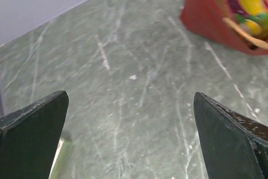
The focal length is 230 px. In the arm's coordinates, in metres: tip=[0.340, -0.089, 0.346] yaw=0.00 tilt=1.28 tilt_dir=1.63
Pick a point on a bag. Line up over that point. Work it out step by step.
Bag: pixel (198, 2)
Going straight down, the gripper lands at: (177, 144)
Error right in the image ≈ 0.056 m
Error up in the image ≈ 0.190 m
Image right, in the arm's axes = (cos(yaw), sin(yaw)) = (cos(0.00), sin(0.00)) = (1.000, 0.000)
Image up, in the arm's axes = (-sin(yaw), cos(yaw)) = (0.000, 1.000)
Move = error right · image right + error up · image up = 0.056 · (1.000, 0.000) + 0.190 · (0.000, 1.000) = (0.056, 0.190) m
New position = tip + move = (0.340, -0.089) + (0.056, 0.190) = (0.396, 0.101) m
Length of the move = √(0.056² + 0.190²) = 0.198 m
Lined up to begin with (within 0.02 m)? 0.198 ≥ 0.02, so no
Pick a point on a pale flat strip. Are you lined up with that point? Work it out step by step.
Pale flat strip: pixel (57, 166)
Going straight down, the gripper lands at: (177, 144)
Error right in the image ≈ -0.244 m
Error up in the image ≈ -0.043 m
Image right, in the arm's axes = (cos(yaw), sin(yaw)) = (cos(0.00), sin(0.00)) = (1.000, 0.000)
Image up, in the arm's axes = (-sin(yaw), cos(yaw)) = (0.000, 1.000)
Move = error right · image right + error up · image up = -0.244 · (1.000, 0.000) + (-0.043) · (0.000, 1.000) = (-0.244, -0.043) m
New position = tip + move = (0.340, -0.089) + (-0.244, -0.043) = (0.096, -0.132) m
Length of the move = √((-0.244)² + (-0.043)²) = 0.248 m
Lined up (within 0.02 m)? 0.248 ≥ 0.02, so no
